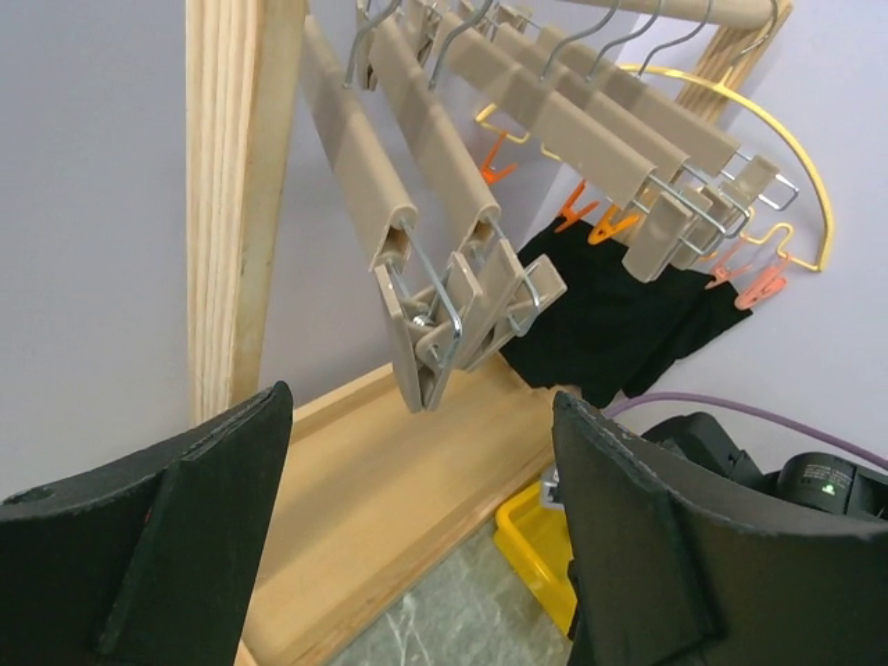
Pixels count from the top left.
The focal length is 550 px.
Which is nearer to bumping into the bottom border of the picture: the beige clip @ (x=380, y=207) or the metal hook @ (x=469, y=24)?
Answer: The beige clip.
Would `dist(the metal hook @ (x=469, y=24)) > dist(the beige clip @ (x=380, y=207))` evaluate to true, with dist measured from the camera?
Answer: Yes.
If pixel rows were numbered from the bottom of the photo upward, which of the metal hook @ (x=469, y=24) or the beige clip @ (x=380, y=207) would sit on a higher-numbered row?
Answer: The metal hook.
